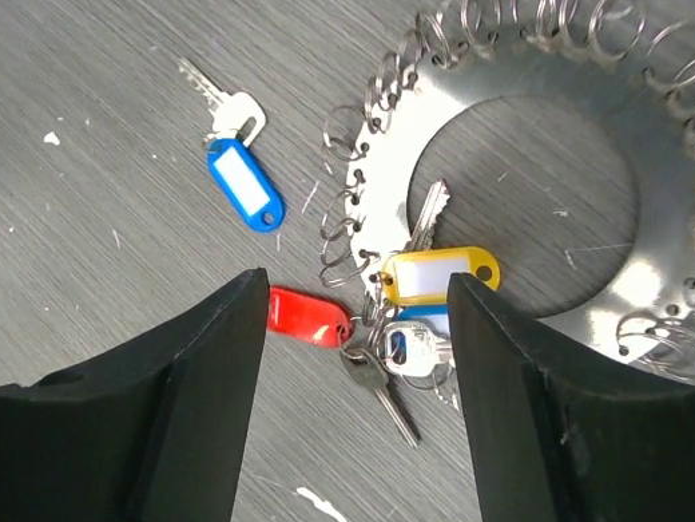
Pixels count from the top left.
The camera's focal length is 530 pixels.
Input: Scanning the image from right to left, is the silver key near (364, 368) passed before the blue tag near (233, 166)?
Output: yes
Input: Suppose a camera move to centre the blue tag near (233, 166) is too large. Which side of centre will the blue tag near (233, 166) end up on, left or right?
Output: right
